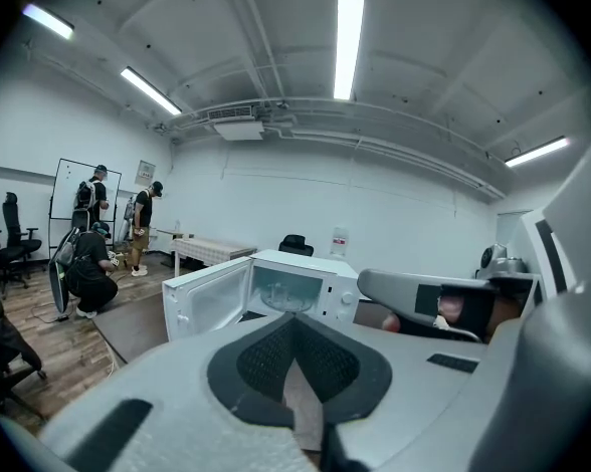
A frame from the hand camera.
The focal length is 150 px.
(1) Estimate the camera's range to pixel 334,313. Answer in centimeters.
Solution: 51.8 centimeters
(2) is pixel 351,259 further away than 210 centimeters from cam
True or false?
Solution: True
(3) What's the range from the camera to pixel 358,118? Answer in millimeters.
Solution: 2079 millimeters
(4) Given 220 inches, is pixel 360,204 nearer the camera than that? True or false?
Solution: True
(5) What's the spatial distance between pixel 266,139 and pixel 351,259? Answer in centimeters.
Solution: 298.4 centimeters
